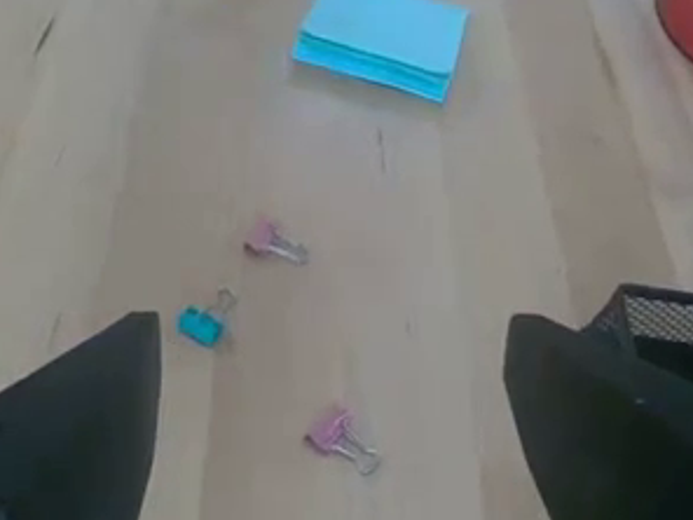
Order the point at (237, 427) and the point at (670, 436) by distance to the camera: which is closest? the point at (670, 436)
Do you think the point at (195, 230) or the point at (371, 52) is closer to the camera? the point at (195, 230)
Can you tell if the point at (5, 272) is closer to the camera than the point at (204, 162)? yes
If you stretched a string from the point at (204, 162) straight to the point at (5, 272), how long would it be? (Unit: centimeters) 9.7 cm
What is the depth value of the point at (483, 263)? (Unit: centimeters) 32.5 cm
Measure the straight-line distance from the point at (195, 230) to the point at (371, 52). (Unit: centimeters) 13.0 cm
